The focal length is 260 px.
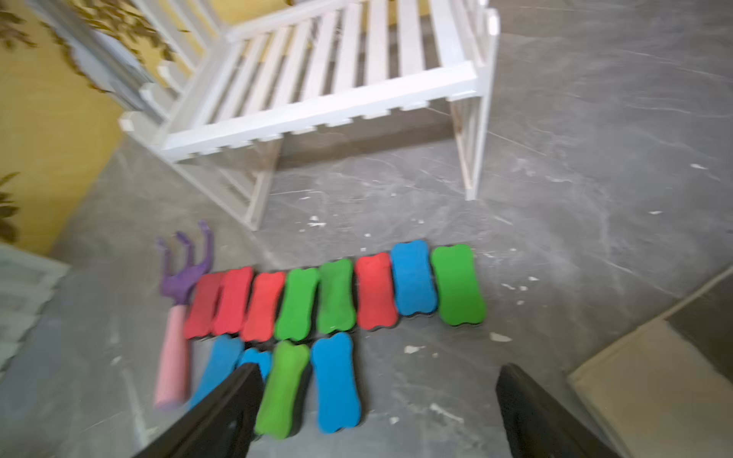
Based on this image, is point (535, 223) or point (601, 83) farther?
point (601, 83)

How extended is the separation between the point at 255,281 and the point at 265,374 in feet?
0.32

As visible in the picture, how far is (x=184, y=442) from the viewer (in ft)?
0.21

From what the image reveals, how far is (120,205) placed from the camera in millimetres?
462

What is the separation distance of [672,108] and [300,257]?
18.09 inches

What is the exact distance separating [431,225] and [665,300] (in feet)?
0.66

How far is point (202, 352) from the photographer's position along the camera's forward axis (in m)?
0.29

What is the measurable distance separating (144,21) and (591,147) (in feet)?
2.85

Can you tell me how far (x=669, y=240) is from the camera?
23.2cm

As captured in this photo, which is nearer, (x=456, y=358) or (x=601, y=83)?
(x=456, y=358)

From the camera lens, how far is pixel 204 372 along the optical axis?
27.9 centimetres

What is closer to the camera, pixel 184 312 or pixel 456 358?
pixel 456 358

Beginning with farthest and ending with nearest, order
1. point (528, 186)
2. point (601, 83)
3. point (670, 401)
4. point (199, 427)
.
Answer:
point (601, 83) → point (528, 186) → point (670, 401) → point (199, 427)

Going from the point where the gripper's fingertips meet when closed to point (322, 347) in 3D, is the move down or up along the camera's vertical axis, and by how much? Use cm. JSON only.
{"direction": "down", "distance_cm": 5.2}

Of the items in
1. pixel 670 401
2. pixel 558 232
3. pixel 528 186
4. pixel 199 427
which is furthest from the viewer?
pixel 528 186

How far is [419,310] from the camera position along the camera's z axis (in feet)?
0.78

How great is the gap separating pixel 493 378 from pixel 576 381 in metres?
0.06

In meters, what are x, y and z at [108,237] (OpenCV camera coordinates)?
(-0.442, 0.009, 0.428)

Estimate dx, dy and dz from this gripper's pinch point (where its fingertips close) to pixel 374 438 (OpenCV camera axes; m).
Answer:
(0.000, 0.113, 0.122)

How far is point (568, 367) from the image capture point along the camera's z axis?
0.21 metres

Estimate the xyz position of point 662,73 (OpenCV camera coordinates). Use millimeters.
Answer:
(356, -182, 317)

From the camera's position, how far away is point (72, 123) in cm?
54.7

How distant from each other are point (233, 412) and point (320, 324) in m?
0.17

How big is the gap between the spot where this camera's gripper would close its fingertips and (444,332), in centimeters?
16.4

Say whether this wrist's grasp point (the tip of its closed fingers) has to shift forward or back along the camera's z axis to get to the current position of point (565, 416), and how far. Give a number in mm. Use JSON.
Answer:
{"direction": "back", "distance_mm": 29}

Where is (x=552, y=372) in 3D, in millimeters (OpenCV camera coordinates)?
(145, 107, 209)

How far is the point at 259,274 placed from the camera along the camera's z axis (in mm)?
296
